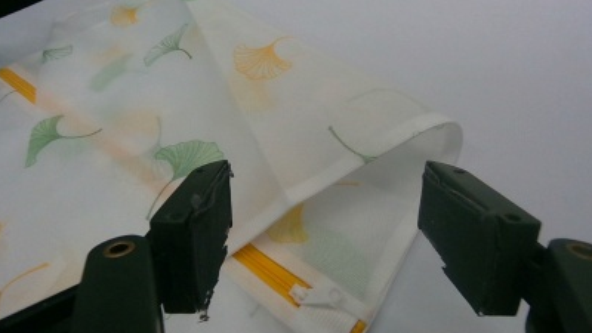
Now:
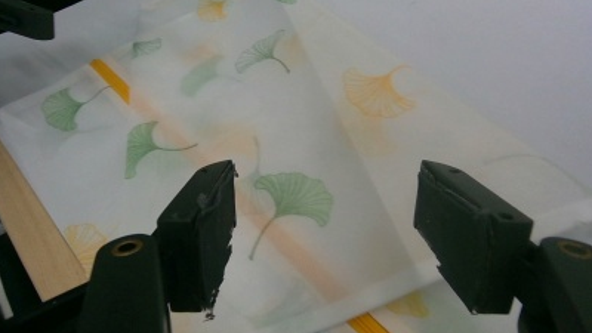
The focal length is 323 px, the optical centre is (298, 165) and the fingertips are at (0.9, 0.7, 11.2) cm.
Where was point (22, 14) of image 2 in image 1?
out of view
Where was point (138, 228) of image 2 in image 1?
[35, 210]
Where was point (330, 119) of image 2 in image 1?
[223, 89]
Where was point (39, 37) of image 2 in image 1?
out of view
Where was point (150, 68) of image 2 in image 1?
[59, 71]
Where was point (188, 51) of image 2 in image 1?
[100, 53]
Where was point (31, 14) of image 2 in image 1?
out of view
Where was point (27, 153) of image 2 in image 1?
out of view
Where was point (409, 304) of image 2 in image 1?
[290, 231]
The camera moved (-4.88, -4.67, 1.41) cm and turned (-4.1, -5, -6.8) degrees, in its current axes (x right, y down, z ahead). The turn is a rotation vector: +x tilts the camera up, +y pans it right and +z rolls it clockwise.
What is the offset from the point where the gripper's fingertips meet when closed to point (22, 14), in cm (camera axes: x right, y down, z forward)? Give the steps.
Same point in image 1: out of view, so can't triangulate
Depth by eye ≈ 21.6 cm
Right of the camera ≈ -18.6 cm
Down from the camera ≈ -10.2 cm
Offset = (right, down, depth) - fingertips = (-18.6, -10.2, 21.6) - (0.9, 0.7, 11.2) = (-19.5, -10.9, 10.4) cm
Would the fingertips close on that exact spot? no
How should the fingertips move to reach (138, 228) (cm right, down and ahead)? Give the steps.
Same point in image 1: (35, 210)
Lens distortion: small
Corrected for the turn = (35, 210) rotated by (4.1, 5, 6.8) degrees = (78, 157)
Disparity in y = 157 - 228 = -71 px
Pixels from centre = 157 - 165 = -8 px
Depth = (focal length * move down - pixels from centre * move ahead) / disparity = (323 * (-4.67) - (-8) * 1.41) / (-71) = (-1508.41 - (-11.28)) / (-71) = -1497.13 / (-71) = 21.1 cm
Right of the camera = (x - centre x) * depth / focal length = (138 - 298) * 21.1 / 323 = -10.5 cm
Down from the camera = (y - centre y) * depth / focal length = (228 - 165) * 21.1 / 323 = 4.1 cm
Offset = (right, down, depth) - fingertips = (-10.5, 4.1, 21.1) - (0.9, 0.7, 11.2) = (-11.4, 3.4, 9.9) cm
Would the fingertips close on that exact spot? no
